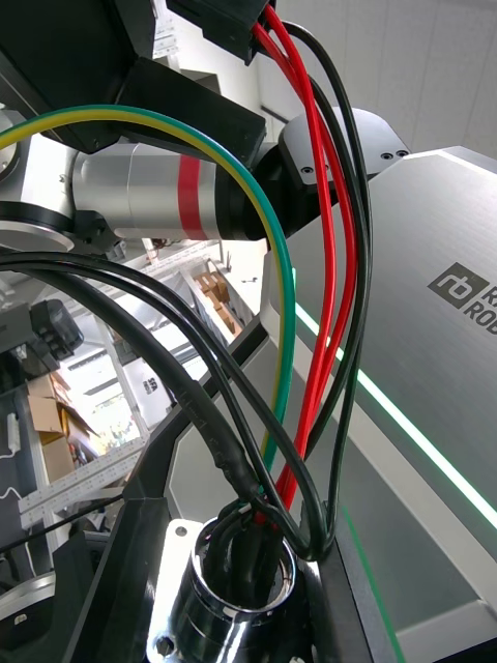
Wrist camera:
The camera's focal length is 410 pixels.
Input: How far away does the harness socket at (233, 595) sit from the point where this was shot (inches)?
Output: 3.3 inches.
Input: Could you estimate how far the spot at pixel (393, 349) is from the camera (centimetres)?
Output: 17.3 centimetres.
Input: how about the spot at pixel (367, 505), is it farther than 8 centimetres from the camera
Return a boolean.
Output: True
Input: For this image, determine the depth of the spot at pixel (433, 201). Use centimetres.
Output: 20.0 centimetres.
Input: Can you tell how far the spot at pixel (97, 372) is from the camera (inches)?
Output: 134.4 inches.
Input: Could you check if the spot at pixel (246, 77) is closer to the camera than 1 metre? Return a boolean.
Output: False
